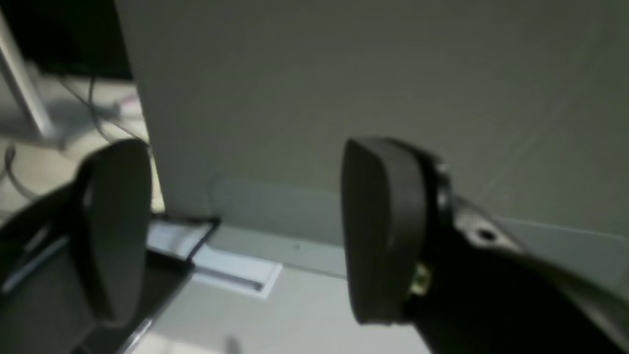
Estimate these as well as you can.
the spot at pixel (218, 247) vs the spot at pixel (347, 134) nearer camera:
The spot at pixel (347, 134)
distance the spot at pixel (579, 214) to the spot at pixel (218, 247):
477 millimeters
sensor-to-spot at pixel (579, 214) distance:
540 millimeters
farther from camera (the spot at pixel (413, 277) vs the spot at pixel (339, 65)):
The spot at pixel (339, 65)
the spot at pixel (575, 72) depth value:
462 millimeters
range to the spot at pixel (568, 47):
451 millimeters
